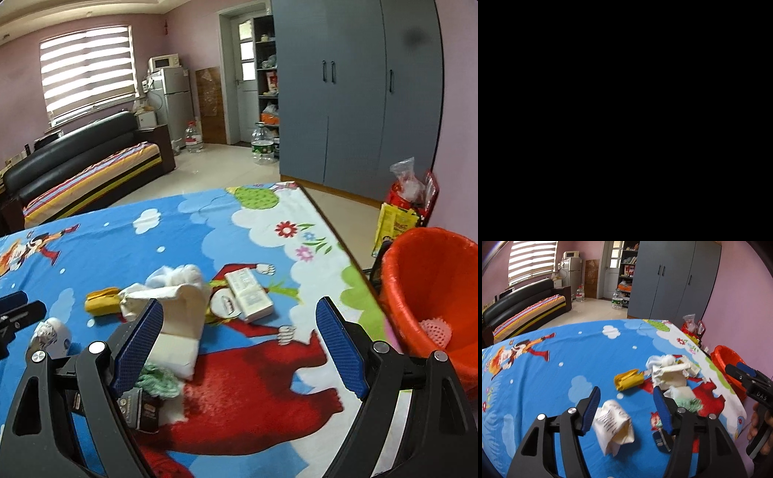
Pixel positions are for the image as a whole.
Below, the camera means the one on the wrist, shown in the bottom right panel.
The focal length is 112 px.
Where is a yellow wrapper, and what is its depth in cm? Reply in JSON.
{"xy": [628, 379], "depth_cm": 21.0}
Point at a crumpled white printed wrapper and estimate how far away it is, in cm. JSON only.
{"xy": [614, 423], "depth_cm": 12.0}
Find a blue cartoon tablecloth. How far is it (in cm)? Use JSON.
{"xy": [573, 358], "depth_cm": 26.5}
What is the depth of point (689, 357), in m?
0.332
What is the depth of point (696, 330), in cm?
141.9
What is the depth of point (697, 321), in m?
1.438
